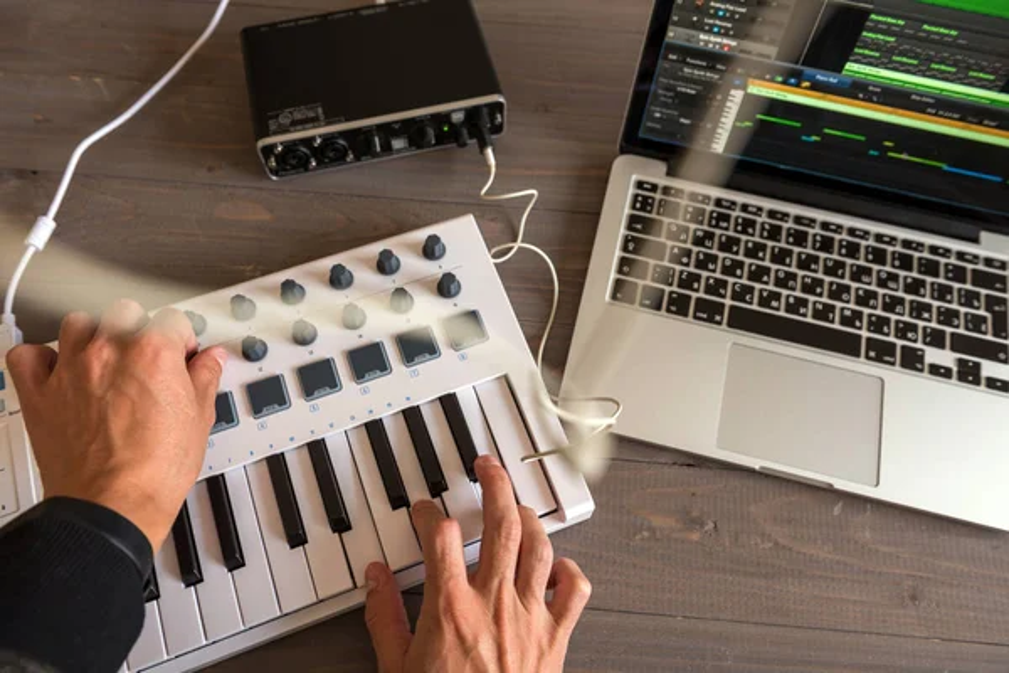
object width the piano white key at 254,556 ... 22 mm
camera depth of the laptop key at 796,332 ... 674 mm
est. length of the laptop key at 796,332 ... 91 mm
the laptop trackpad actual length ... 106 mm
